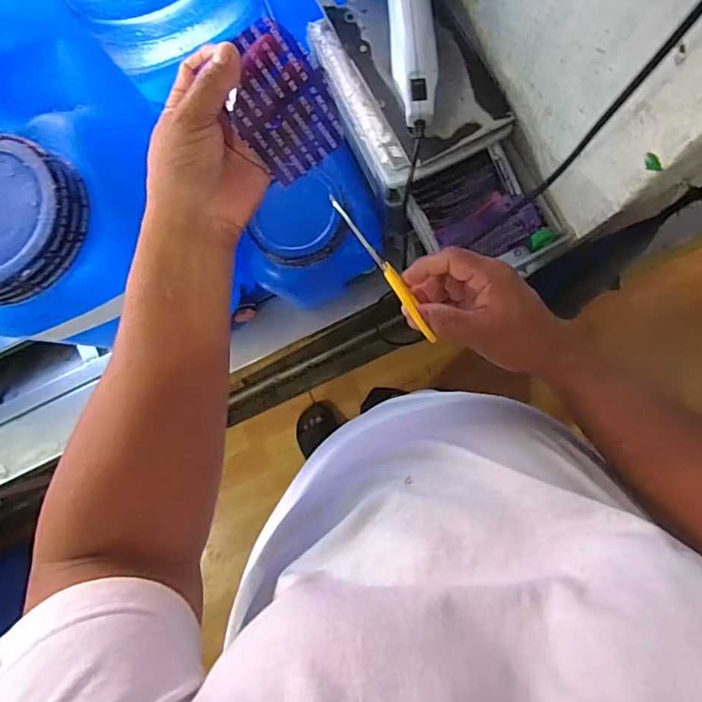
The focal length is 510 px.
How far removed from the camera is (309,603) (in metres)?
0.25

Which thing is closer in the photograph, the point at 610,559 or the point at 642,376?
the point at 610,559

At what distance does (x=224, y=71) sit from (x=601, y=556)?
1.137 ft

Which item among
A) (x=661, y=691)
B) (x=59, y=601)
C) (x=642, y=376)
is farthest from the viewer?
(x=642, y=376)

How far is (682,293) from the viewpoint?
4.451 feet

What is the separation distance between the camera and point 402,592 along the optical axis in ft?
0.83

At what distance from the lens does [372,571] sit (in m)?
0.29

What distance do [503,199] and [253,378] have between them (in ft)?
3.45

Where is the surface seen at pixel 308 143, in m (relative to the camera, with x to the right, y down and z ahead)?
(-0.029, -0.153, 0.357)

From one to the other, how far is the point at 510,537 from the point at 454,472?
52 mm

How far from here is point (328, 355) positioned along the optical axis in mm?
1469

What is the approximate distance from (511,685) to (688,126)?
1.064 ft

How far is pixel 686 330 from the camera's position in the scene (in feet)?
4.54

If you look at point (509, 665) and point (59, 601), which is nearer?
point (509, 665)

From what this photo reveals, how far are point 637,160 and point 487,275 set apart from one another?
0.15 meters

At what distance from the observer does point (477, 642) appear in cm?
22.7

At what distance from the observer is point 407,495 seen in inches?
12.88

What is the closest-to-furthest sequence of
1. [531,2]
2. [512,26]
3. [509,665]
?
1. [509,665]
2. [531,2]
3. [512,26]

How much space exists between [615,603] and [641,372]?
4.845 ft

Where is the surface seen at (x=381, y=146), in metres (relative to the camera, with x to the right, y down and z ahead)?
(0.036, -0.221, 0.517)

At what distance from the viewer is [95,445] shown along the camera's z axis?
0.31m

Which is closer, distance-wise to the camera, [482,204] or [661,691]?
[661,691]

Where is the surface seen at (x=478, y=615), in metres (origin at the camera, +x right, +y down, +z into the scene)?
(0.060, 0.117, 0.240)
